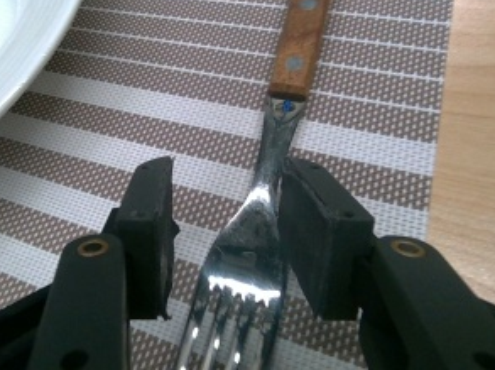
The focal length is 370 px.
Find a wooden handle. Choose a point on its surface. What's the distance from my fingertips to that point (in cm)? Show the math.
Where the fingertips would meet: pixel (224, 188), depth ≈ 11.2 cm
Wooden handle: pixel (308, 2), depth ≈ 13.3 cm
Forward = object depth - fingertip depth = 13.3 - 11.2 = 2.1 cm
Right of the fingertips ≈ 3.2 cm
Down from the fingertips ≈ -6.6 cm
Total distance = √(forward² + right² + down²) = √(2.1² + 3.2² + (-6.6)²) = 7.6 cm
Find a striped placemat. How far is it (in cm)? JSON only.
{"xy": [147, 90], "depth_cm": 14.2}
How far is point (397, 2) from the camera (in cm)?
13.8
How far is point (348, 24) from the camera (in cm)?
13.8
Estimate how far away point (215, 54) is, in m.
0.14
